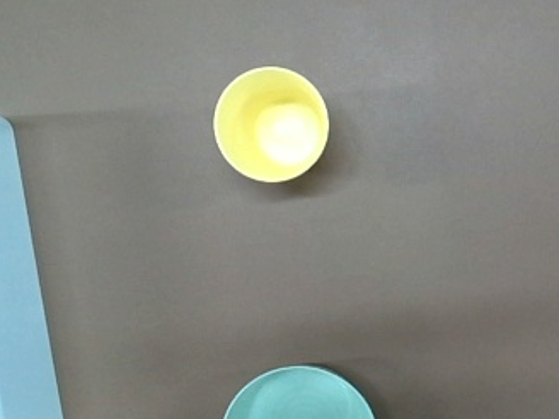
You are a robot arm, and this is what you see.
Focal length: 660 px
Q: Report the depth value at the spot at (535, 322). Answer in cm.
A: 51.2 centimetres
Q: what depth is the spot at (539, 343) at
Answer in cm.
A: 51.3 centimetres
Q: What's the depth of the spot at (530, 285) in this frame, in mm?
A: 511 millimetres
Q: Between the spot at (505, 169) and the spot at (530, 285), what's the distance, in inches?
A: 3.8 inches
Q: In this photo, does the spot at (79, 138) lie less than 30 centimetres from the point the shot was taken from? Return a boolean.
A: False
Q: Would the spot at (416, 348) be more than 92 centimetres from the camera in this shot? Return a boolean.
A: False
